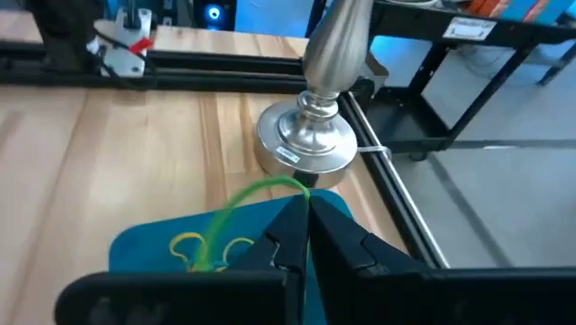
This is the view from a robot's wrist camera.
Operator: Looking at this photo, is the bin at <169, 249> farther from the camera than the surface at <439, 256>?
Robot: no
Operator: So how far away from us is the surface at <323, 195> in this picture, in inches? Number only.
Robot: 10.4
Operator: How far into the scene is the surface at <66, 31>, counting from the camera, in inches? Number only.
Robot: 13.0
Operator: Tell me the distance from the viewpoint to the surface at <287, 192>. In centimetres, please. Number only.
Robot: 34.0
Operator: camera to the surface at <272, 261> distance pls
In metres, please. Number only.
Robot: 0.062
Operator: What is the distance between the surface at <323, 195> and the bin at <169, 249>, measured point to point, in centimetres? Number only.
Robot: 13.5
